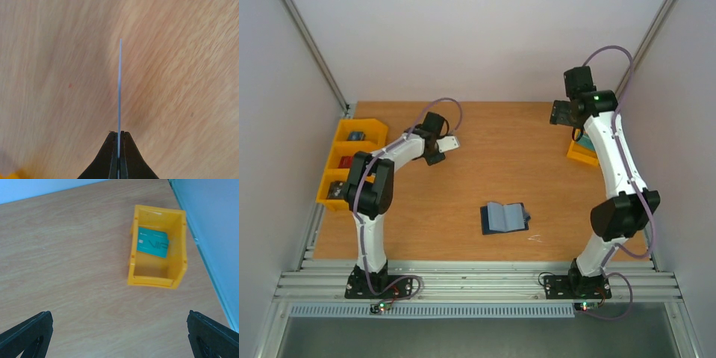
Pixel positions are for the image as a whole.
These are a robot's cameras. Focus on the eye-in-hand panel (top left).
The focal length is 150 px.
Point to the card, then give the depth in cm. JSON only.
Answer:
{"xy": [120, 85], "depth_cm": 12.6}

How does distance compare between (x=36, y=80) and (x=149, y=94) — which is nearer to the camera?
(x=149, y=94)

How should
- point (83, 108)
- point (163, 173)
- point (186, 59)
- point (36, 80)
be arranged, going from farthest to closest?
1. point (36, 80)
2. point (83, 108)
3. point (163, 173)
4. point (186, 59)

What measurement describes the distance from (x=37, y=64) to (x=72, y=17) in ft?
0.235

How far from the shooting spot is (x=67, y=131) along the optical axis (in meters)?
0.170

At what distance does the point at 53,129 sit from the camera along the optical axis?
18.0cm

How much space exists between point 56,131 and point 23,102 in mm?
63

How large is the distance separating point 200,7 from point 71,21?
10.6 cm

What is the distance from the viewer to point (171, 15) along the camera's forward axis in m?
0.100

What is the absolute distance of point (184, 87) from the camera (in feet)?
0.350

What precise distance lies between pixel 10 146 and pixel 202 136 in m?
0.275

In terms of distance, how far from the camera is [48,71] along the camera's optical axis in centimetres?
16.2

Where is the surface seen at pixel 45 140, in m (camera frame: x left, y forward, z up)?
(0.097, 0.192, -0.069)

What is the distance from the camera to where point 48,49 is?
155 millimetres

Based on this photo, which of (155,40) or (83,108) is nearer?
(155,40)

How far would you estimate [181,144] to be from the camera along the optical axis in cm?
11.7

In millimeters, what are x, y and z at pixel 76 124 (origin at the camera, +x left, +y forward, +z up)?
(46, 161, -40)

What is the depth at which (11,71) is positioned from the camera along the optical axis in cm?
19.0
